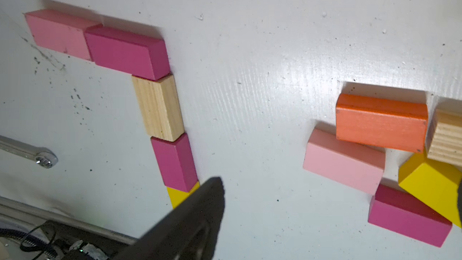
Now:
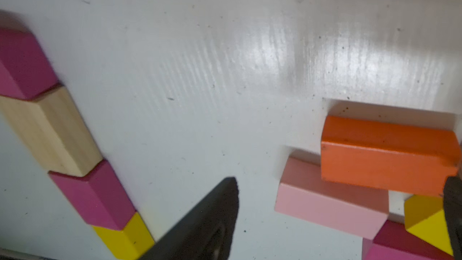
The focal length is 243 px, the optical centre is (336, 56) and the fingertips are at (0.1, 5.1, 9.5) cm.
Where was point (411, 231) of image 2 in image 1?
[402, 185]
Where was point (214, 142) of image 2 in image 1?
[263, 117]
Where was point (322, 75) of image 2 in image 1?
[337, 64]
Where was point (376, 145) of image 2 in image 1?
[374, 110]
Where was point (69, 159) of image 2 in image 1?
[167, 127]
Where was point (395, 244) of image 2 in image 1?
[392, 202]
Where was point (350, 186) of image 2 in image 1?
[356, 145]
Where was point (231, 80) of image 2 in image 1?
[279, 68]
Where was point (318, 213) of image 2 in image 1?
[334, 169]
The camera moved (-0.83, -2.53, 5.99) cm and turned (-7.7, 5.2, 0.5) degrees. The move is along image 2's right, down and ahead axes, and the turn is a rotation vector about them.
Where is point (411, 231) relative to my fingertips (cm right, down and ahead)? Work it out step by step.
Same point in image 1: (402, 185)
Lens distortion: small
Without the rotation = (402, 185) rotated by (7.7, -5.2, -0.5) degrees = (377, 143)
Parallax in y = 143 − 231 = -88 px
Pixels from centre = 143 − 56 = 87 px
Depth = (focal length × move down − pixels from centre × move ahead) / parallax = (243 × (-2.53) − 87 × 5.99) / (-88) = (-614.79 − 521.13) / (-88) = -1135.92 / (-88) = 12.9 cm
Right of the camera ≈ 4.0 cm
Down from the camera ≈ 8.7 cm
Offset = (right, down, depth) − fingertips = (4.0, 8.7, 12.9) − (0.1, 5.1, 9.5) = (3.9, 3.6, 3.4) cm
If I closed now, would that point be between the fingertips? no
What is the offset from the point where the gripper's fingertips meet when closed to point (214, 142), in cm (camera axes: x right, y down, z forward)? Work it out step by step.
Same point in image 1: (263, 117)
Lens distortion: small
Without the rotation = (263, 117) rotated by (7.7, -5.2, -0.5) degrees = (241, 85)
Parallax in y = 85 − 142 = -57 px
Pixels from centre = 85 − 56 = 29 px
Depth = (focal length × move down − pixels from centre × move ahead) / parallax = (243 × (-2.53) − 29 × 5.99) / (-57) = (-614.79 − 173.71) / (-57) = -788.5 / (-57) = 13.8 cm
Right of the camera ≈ -6.9 cm
Down from the camera ≈ 4.6 cm
Offset = (right, down, depth) − fingertips = (-6.9, 4.6, 13.8) − (0.1, 5.1, 9.5) = (-7.0, -0.5, 4.3) cm
If I closed now, would that point be between the fingertips? no
